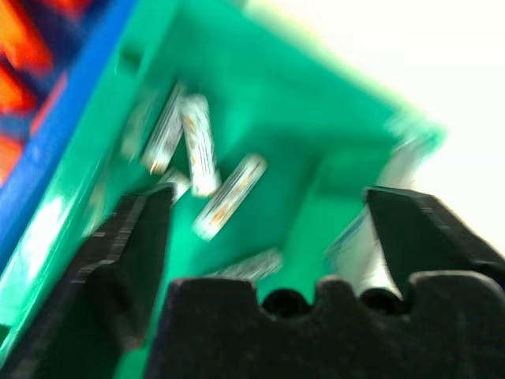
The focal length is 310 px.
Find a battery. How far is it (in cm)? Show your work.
Position in the image: (242, 179)
Opposite edges: (199, 235), (260, 156)
Size in the image = √((260 − 199)² + (235 − 156)²) = 100 px
True size ≈ 6.6 cm
Depth = focal length × true size ÷ size in the image = 310 × 6.6 ÷ 100 = 20.5 cm
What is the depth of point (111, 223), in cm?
6.8
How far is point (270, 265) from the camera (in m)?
0.214
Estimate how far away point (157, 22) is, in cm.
10.0
